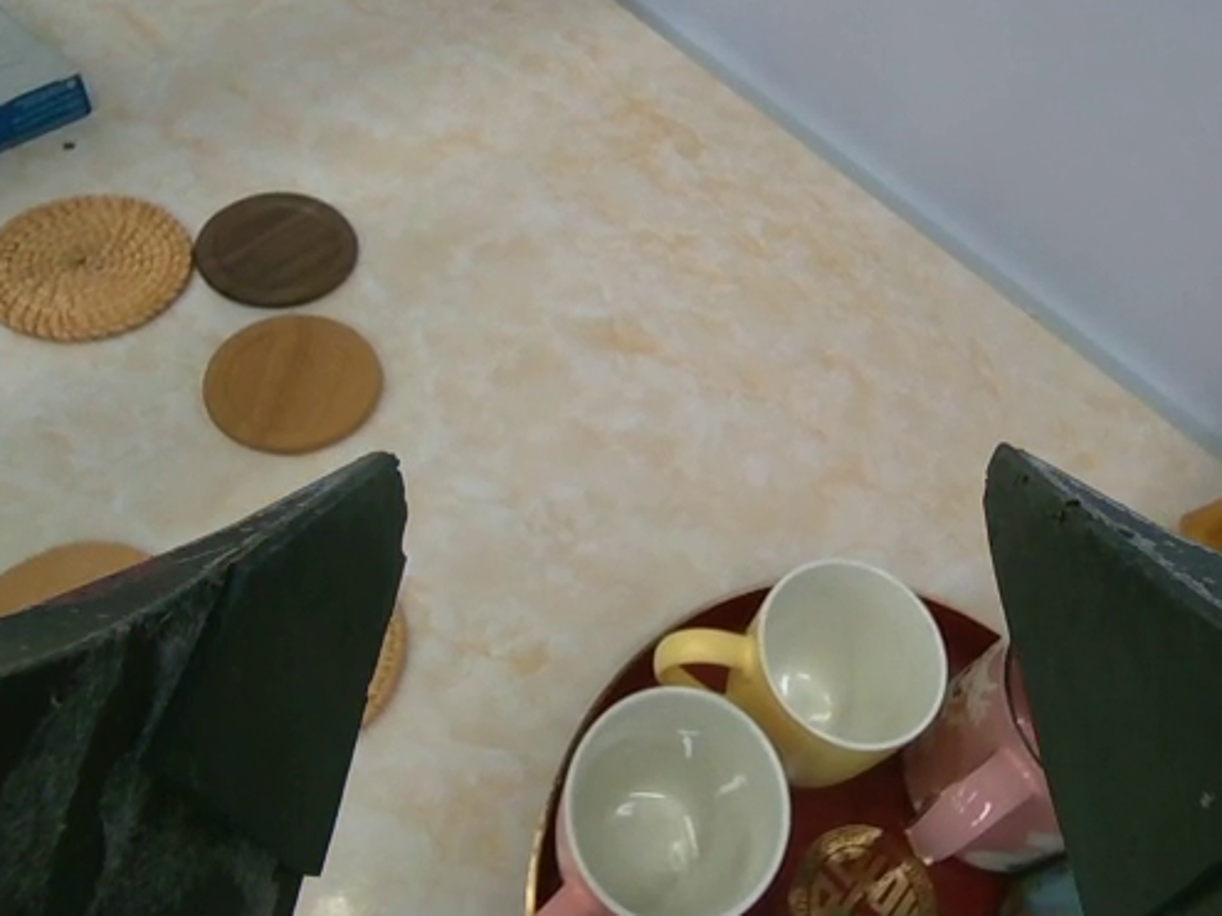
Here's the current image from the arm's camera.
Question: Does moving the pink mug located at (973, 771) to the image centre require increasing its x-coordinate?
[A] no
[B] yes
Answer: [A]

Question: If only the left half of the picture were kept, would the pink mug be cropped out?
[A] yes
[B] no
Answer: [A]

